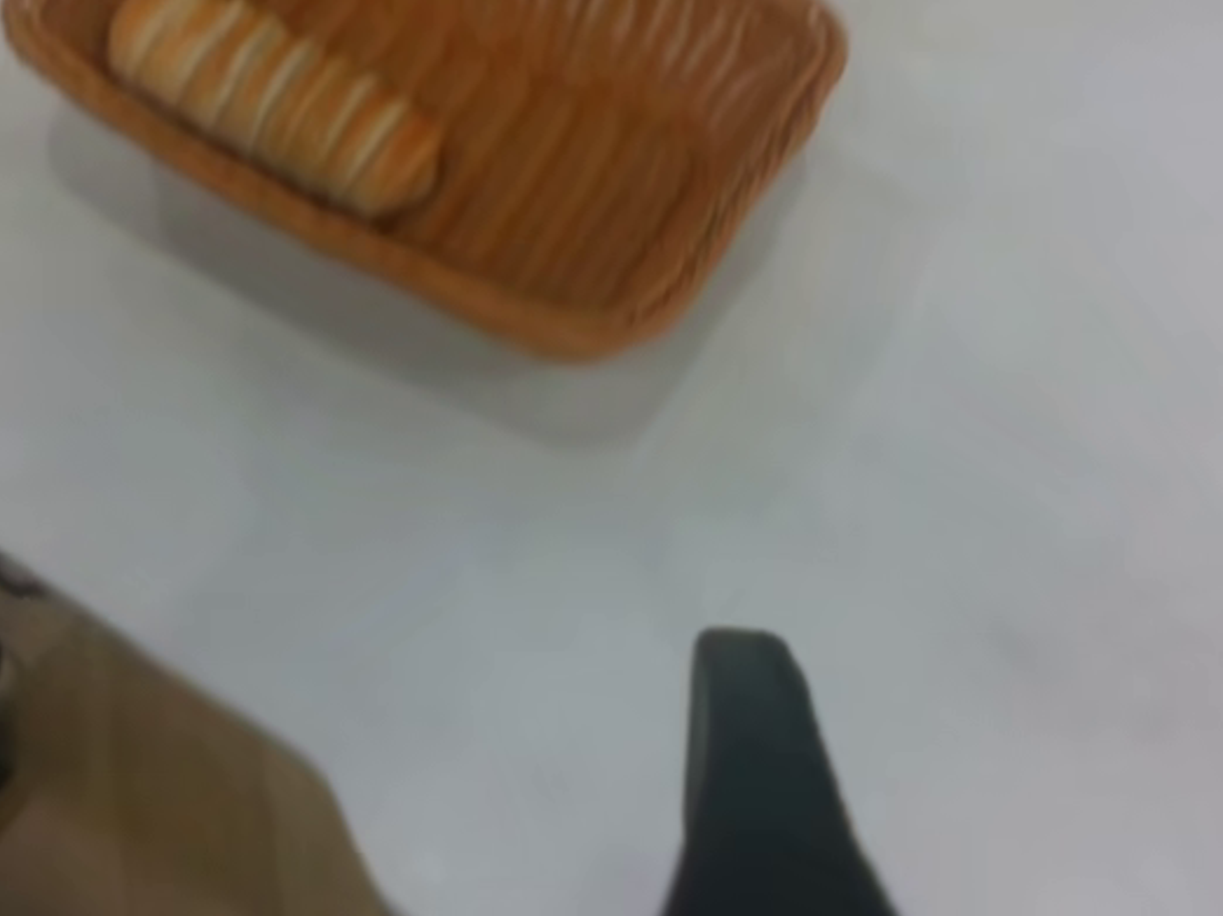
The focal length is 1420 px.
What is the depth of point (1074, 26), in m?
0.682
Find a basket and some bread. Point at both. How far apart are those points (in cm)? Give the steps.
Basket: at (661, 85), depth ~ 62.5 cm
Bread: at (275, 90), depth ~ 57.1 cm
Gap across the image ~ 16.3 cm
Depth gap = 62.5 - 57.1 = 5.4 cm
Straight-line distance = sqrt(gap across the image**2 + depth gap**2) = sqrt(16.3**2 + 5.4**2) = 17.2 cm
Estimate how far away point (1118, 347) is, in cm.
60.1
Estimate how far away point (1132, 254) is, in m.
0.623
